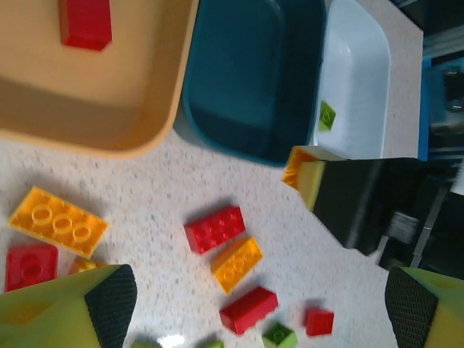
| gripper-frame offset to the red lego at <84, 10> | 14.0 cm to the left / 7.3 cm up / 20.3 cm forward |
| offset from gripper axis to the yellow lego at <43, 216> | 16.7 cm to the left / 6.8 cm down |
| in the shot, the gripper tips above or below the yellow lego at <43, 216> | below |
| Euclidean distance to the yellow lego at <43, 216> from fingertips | 21.9 cm |
